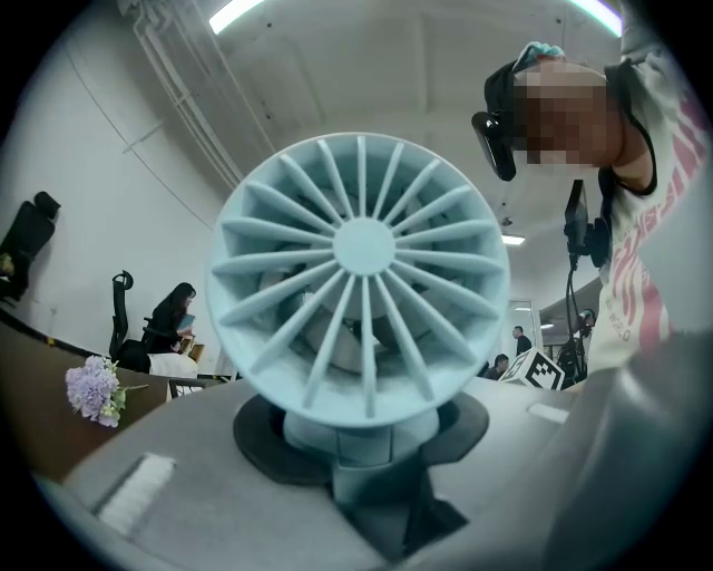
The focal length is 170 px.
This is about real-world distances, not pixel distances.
| point-to-point distance pixel (x=423, y=239)–pixel (x=448, y=134) | 3.0 m |
| pixel (x=348, y=124) depth value | 1.9 m |
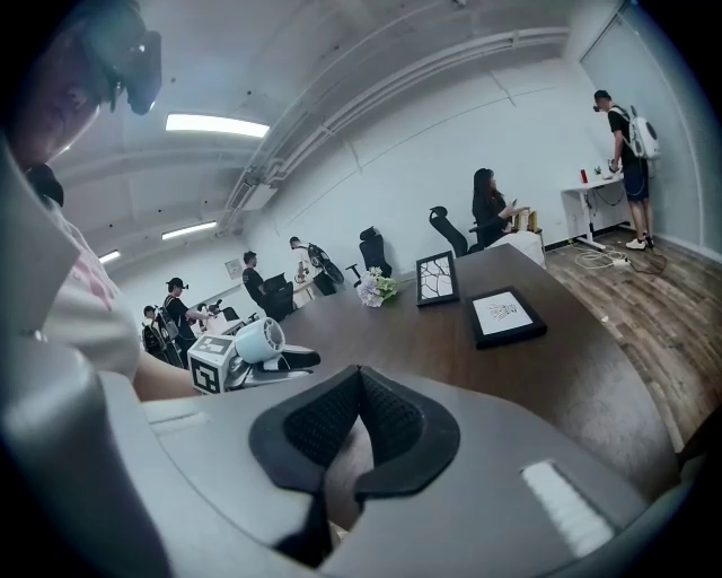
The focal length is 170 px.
| point-to-point distance pixel (x=276, y=270)–pixel (x=342, y=208) | 2.7 m |
| pixel (x=252, y=151) depth value | 2.3 m |
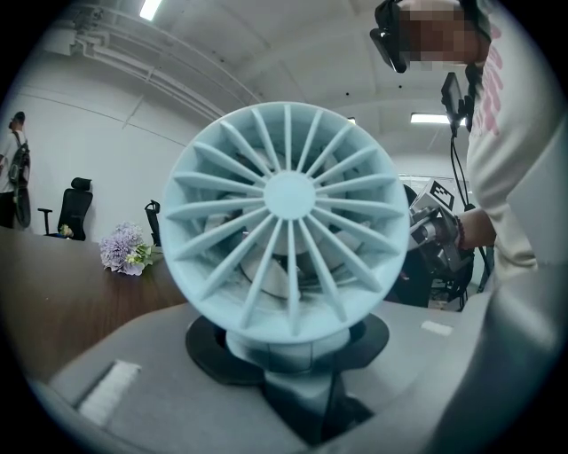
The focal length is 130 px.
| point-to-point distance pixel (x=351, y=115)–pixel (x=330, y=105) | 0.5 m |
| pixel (x=362, y=120) depth value | 2.3 m |
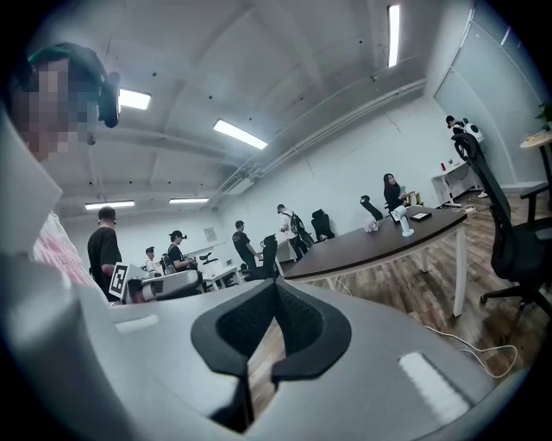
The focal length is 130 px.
| point-to-point distance pixel (x=230, y=156)–pixel (x=304, y=208) | 2.6 m |
| pixel (x=304, y=208) depth value | 3.6 m |
